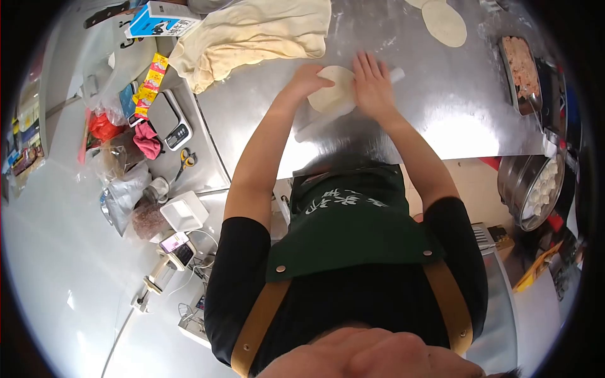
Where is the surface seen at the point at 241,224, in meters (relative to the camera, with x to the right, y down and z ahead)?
(-0.081, 0.043, 0.282)

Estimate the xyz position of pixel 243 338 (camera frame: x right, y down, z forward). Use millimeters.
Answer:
(-62, 169, 178)

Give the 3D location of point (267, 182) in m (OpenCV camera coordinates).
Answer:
(-0.049, -0.024, 0.335)

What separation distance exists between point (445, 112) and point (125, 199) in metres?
1.164

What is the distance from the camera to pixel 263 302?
0.203 m

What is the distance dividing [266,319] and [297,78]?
398 millimetres

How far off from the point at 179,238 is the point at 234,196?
0.724 m

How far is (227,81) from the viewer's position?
0.435 meters

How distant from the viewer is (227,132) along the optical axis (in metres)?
0.526

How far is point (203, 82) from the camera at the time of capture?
1.324 ft

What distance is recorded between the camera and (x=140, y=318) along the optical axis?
2.041 feet

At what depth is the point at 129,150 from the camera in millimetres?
576

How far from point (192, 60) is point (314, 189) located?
20.56 inches

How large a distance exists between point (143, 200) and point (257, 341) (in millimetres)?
834

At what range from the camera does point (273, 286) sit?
21.5 centimetres

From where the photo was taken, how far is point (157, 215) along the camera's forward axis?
27.75 inches

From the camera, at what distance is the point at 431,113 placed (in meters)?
0.366
